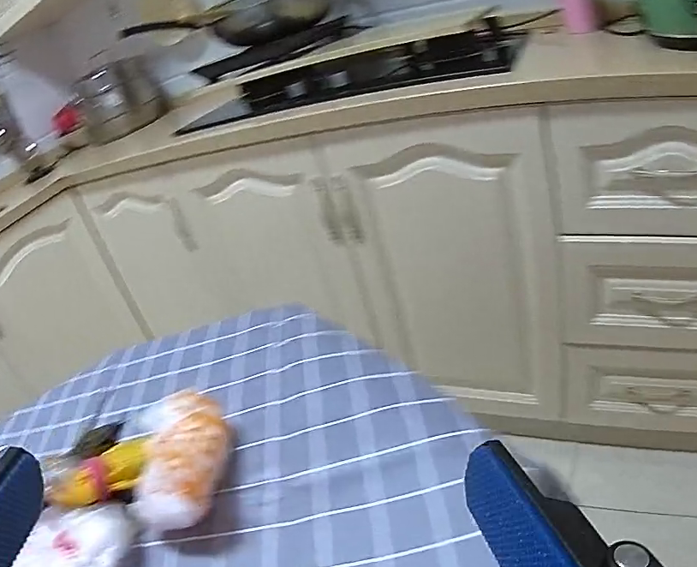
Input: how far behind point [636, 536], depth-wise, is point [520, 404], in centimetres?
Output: 23.4 centimetres
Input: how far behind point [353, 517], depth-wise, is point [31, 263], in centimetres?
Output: 92.6 centimetres
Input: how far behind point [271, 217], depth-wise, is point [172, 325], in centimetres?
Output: 41.0 centimetres
